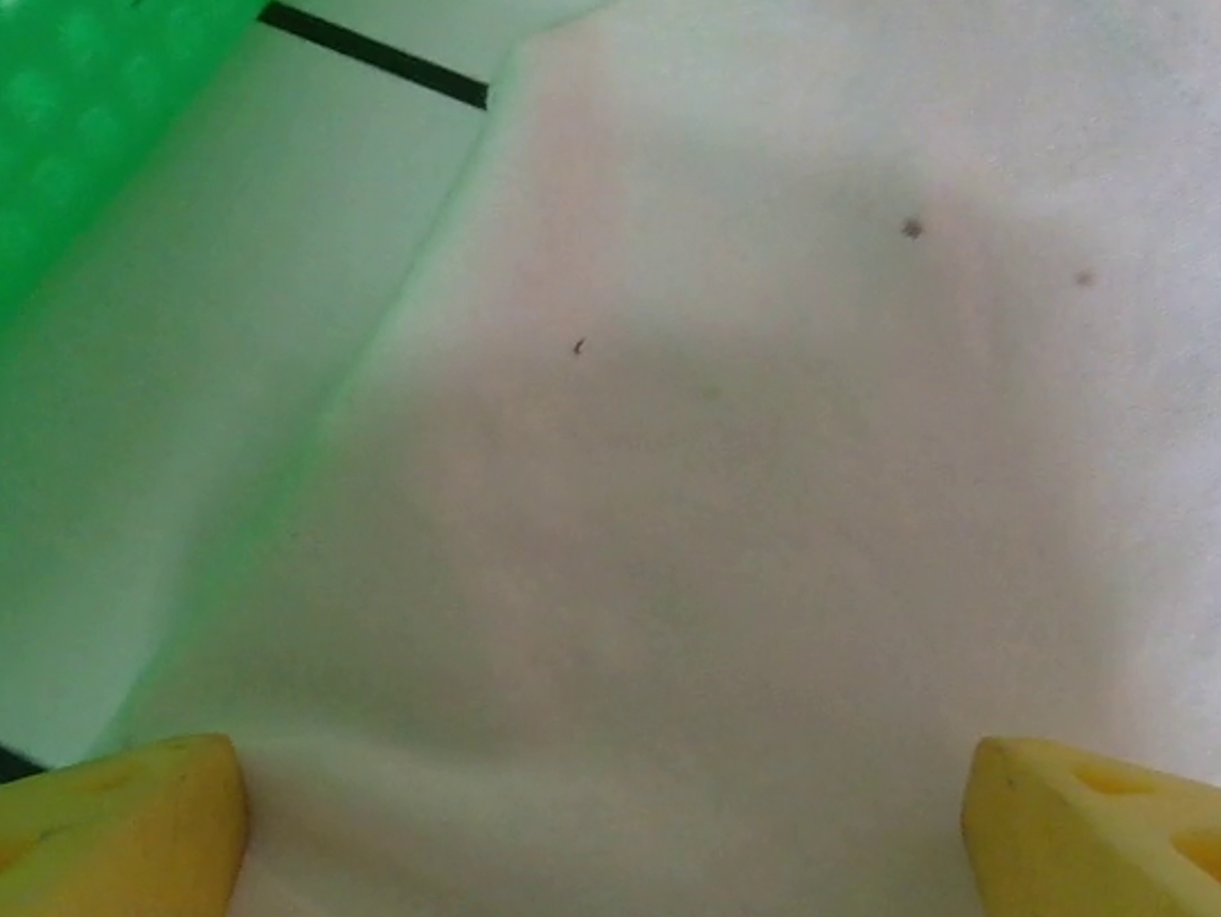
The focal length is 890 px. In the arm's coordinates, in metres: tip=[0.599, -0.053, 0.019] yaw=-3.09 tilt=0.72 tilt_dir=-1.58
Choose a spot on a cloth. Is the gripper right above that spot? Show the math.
Cloth: at (827, 417)
Spot straight below the gripper: (599, 774)
Error right in the image ~ 0.028 m
Error up in the image ~ 0.042 m
Image right, in the arm's axes = (cos(yaw), sin(yaw)) = (cos(-3.09), sin(-3.09)) = (-0.999, -0.052)
Image up, in the arm's axes = (-sin(yaw), cos(yaw)) = (0.052, -0.999)
Move = error right * image right + error up * image up = 0.028 * (-0.999, -0.052) + 0.042 * (0.052, -0.999) = (-0.026, -0.043) m
Target = tip + move = (0.599, -0.053) + (-0.026, -0.043) = (0.573, -0.096) m
Distance to move = sqrt((-0.026)**2 + (-0.043)**2) = 0.050 m
Lined up (within 0.02 m)? 0.050 >= 0.02, so no
